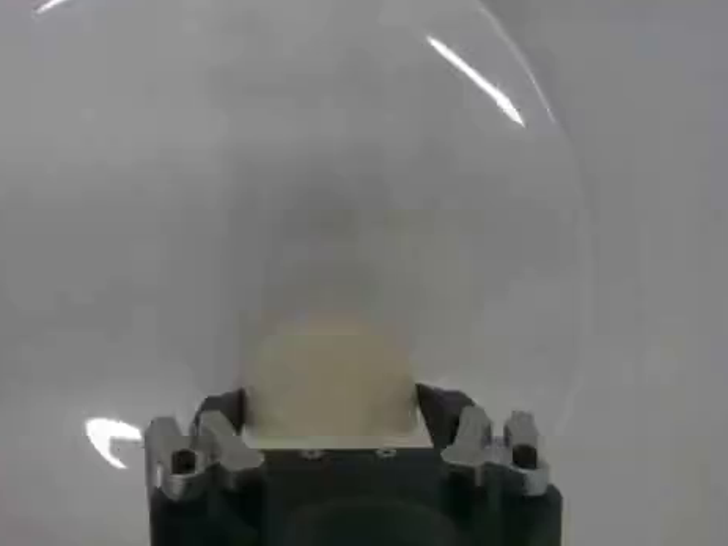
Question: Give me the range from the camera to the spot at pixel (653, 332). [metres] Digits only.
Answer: 0.291

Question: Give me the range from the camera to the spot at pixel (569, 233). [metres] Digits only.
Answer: 0.246

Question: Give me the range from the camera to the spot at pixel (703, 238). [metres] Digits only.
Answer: 0.301

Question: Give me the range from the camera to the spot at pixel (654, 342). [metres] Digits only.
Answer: 0.291

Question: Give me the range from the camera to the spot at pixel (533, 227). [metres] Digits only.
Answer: 0.245

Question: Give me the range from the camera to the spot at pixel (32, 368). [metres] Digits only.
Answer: 0.190

